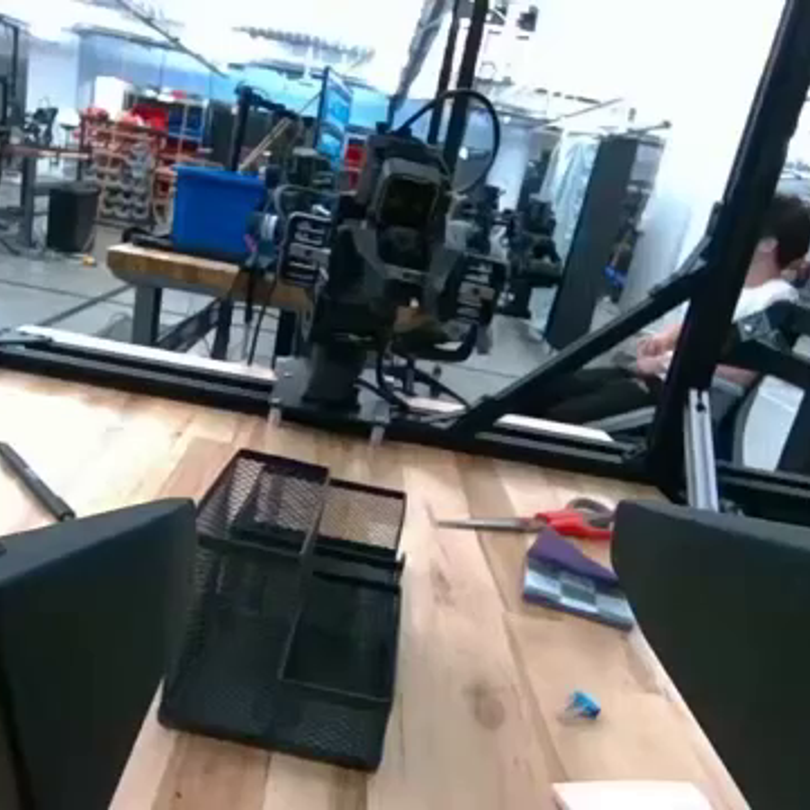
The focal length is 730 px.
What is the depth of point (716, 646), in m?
0.085
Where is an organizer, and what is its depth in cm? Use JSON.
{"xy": [282, 676], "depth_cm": 31.8}
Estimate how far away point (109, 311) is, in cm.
405.6
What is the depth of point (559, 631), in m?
0.468
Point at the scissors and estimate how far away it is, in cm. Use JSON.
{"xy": [581, 520], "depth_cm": 62.1}
